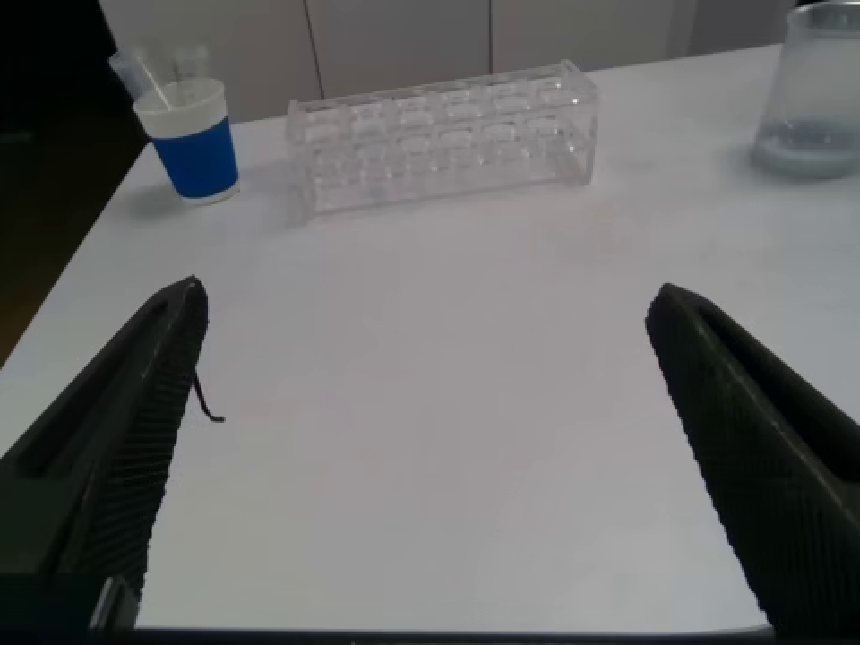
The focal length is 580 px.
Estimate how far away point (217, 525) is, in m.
0.28
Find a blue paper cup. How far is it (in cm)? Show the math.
Position in the image: (187, 117)
Edge pixels: (174, 85), (212, 200)
Size in pixels = √((212 - 174)² + (200 - 85)²) = 121 px
Actual size ≈ 10.3 cm
Depth = focal length · actual size / size in pixels = 580 · 10.3 / 121 = 49.4 cm
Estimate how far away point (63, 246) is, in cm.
214.0
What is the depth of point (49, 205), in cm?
242.5
